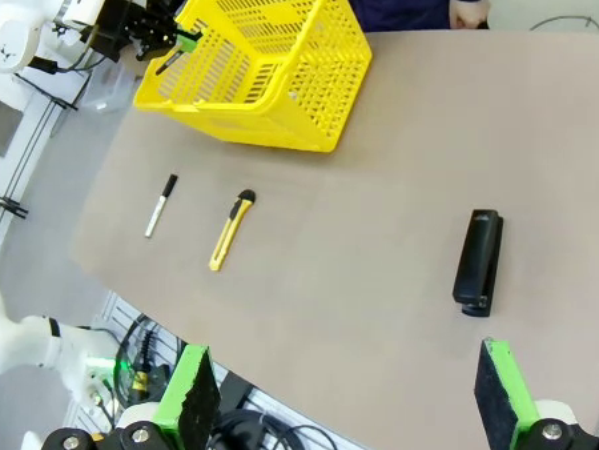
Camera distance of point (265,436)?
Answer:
784mm.
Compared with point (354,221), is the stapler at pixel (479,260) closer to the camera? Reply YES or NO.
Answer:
YES
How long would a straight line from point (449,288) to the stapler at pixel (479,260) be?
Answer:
It comes to 71mm.
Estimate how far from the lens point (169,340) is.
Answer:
Around 1011mm.
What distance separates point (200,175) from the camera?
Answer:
Roughly 909mm.
